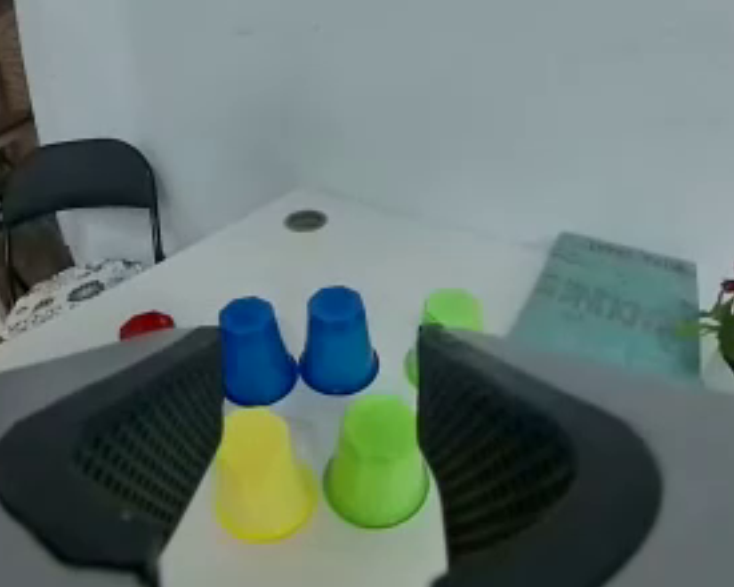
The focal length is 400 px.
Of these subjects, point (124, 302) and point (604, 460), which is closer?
point (604, 460)

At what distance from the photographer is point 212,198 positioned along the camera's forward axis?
905mm

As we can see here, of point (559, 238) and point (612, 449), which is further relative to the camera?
point (559, 238)

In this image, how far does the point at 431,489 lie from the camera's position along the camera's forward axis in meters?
0.311

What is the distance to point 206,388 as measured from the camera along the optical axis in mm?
111

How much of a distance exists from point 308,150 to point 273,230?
0.168 meters

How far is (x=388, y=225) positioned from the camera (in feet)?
1.986

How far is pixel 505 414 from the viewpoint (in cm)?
8.9

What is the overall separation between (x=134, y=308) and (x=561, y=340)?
1.481 ft

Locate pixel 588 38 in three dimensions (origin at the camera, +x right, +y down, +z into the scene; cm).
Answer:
(25.4, -25.3, 35.9)

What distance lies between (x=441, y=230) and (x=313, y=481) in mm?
389

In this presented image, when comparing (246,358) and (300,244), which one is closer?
(246,358)

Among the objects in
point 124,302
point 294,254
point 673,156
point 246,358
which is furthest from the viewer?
point 294,254

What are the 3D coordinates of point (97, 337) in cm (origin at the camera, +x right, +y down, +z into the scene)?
(-29.0, 6.7, 41.0)

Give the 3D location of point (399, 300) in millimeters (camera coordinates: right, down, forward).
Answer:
(36, 8, 477)

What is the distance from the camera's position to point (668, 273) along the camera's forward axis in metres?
0.426

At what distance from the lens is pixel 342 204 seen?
2.163 ft

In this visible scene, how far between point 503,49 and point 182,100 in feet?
2.342

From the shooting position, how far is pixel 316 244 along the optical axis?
22.47 inches

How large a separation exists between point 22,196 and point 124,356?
1151 mm

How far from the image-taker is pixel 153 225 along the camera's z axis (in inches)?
38.26

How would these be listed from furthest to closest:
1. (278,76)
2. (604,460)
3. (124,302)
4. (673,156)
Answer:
(278,76) → (124,302) → (673,156) → (604,460)

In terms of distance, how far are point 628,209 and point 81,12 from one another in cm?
126.9
